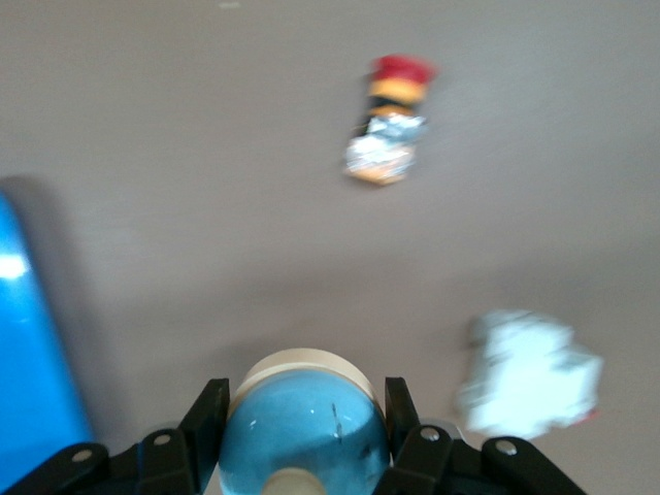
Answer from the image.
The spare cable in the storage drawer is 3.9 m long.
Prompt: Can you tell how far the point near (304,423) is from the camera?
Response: approx. 5.1 inches

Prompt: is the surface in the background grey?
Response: Yes, the surface is grey.

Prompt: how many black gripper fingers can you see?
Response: Two black gripper fingers are visible.

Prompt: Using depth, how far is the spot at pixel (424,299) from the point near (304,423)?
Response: approx. 7.3 inches

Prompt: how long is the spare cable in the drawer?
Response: 3.9 m

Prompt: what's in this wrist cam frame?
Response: A blurry view of a grey surface with a glossy blue object at the left edge, a small red, orange and silver item, a crumpled whitish item, and a rounded light-blue object with a cream rim between two black gripper fingers.

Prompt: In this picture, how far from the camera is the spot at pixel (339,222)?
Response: approx. 11.6 inches

